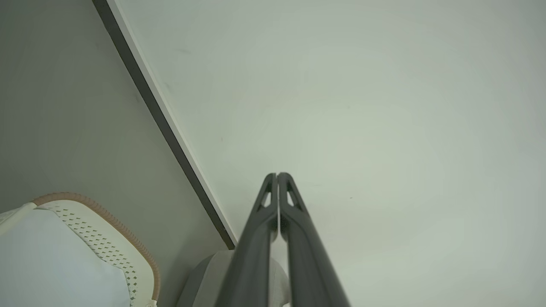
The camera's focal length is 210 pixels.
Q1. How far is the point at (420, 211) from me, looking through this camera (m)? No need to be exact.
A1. Approx. 0.77 m.

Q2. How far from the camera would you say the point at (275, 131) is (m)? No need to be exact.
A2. Approx. 0.66 m.

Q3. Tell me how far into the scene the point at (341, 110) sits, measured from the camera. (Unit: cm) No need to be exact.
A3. Approx. 60 cm.

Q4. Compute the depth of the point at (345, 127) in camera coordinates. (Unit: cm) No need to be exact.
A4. Approx. 63 cm.

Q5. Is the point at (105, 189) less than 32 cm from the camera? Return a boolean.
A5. False

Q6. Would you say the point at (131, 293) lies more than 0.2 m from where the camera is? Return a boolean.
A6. True

